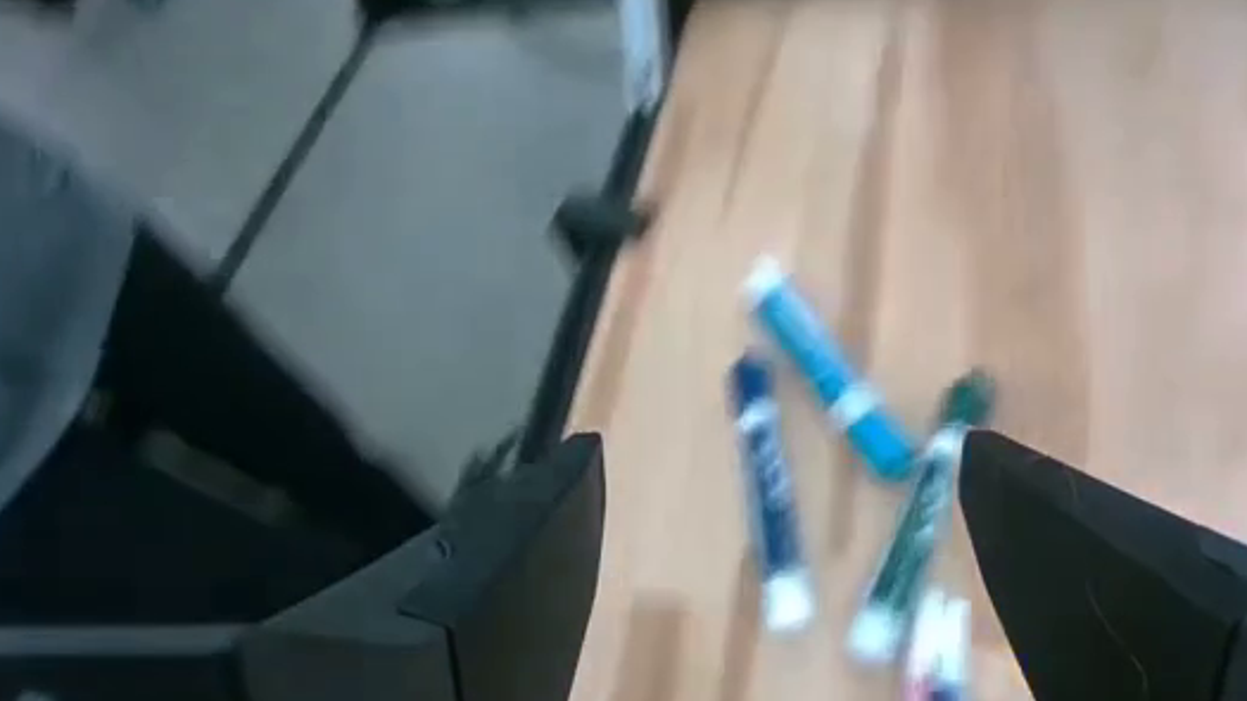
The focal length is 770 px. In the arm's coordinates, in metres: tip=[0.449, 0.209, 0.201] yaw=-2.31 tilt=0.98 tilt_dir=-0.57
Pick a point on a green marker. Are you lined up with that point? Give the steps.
Green marker: at (882, 621)
Where the gripper would land if lowered vertically: (870, 692)
Offset right in the picture ≈ 0.007 m
Offset up in the picture ≈ 0.021 m
Picture right, in the arm's axes = (cos(yaw), sin(yaw)) = (cos(-2.31), sin(-2.31)) = (-0.674, -0.739)
Picture up, in the arm's axes = (-sin(yaw), cos(yaw)) = (0.739, -0.674)
Move = offset right * picture right + offset up * picture up = 0.007 * (-0.674, -0.739) + 0.021 * (0.739, -0.674) = (0.011, -0.019) m
Goal = tip + move = (0.449, 0.209) + (0.011, -0.019) = (0.460, 0.190) m
Distance to move = sqrt(0.011^2 + (-0.019)^2) = 0.022 m
Lined up (within 0.02 m)? 0.022 >= 0.02, so no
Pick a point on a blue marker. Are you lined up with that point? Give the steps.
Blue marker: at (782, 310)
Where the gripper would land if lowered vertically: (870, 692)
Offset right in the picture ≈ -0.022 m
Offset up in the picture ≈ 0.160 m
Picture right, in the arm's axes = (cos(yaw), sin(yaw)) = (cos(-2.31), sin(-2.31)) = (-0.674, -0.739)
Picture up, in the arm's axes = (-sin(yaw), cos(yaw)) = (0.739, -0.674)
Move = offset right * picture right + offset up * picture up = -0.022 * (-0.674, -0.739) + 0.160 * (0.739, -0.674) = (0.133, -0.092) m
Goal = tip + move = (0.449, 0.209) + (0.133, -0.092) = (0.582, 0.117) m
Distance to move = sqrt(0.133^2 + (-0.092)^2) = 0.162 m
Lined up (within 0.02 m)? 0.162 >= 0.02, so no
